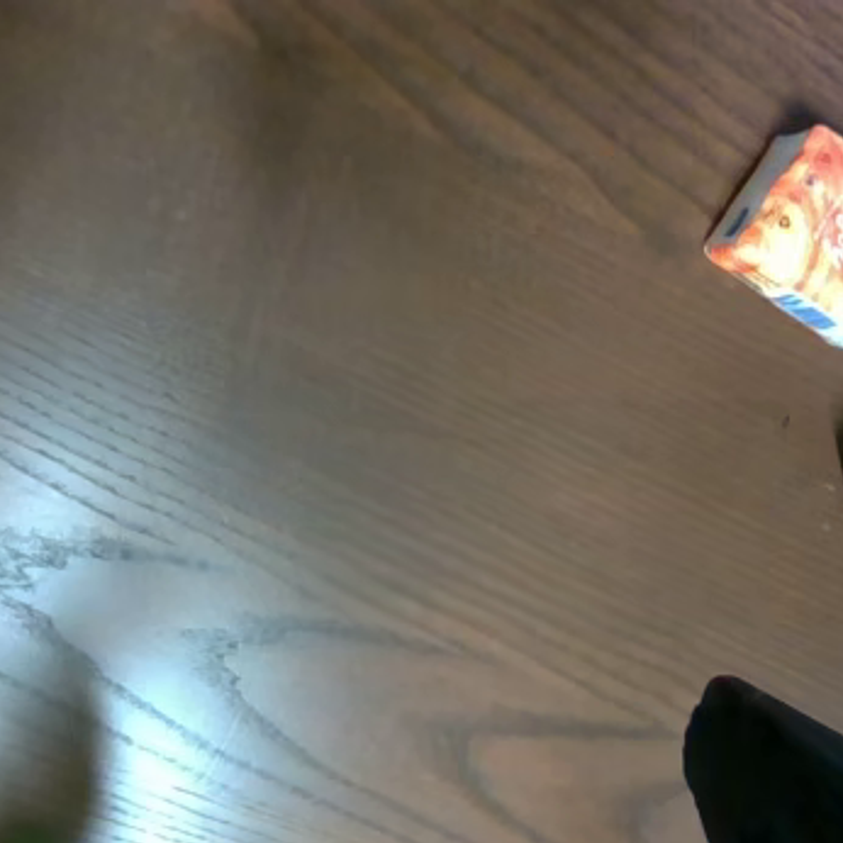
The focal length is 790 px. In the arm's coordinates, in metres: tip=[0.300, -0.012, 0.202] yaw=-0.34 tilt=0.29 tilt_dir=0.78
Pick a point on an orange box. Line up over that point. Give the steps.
Orange box: pixel (834, 239)
Going straight down, the gripper lands at: (231, 420)
Offset right in the picture ≈ 0.216 m
Offset up in the picture ≈ 0.070 m
Picture right, in the arm's axes = (cos(yaw), sin(yaw)) = (cos(-0.34), sin(-0.34)) = (0.943, -0.333)
Picture up, in the arm's axes = (-sin(yaw), cos(yaw)) = (0.333, 0.943)
Move = offset right × picture right + offset up × picture up = 0.216 × (0.943, -0.333) + 0.070 × (0.333, 0.943) = (0.227, -0.006) m
New position = tip + move = (0.300, -0.012) + (0.227, -0.006) = (0.527, -0.018) m
Length of the move = √(0.227² + (-0.006)²) = 0.227 m
Lined up before the move (within 0.02 m)? 0.227 ≥ 0.02, so no
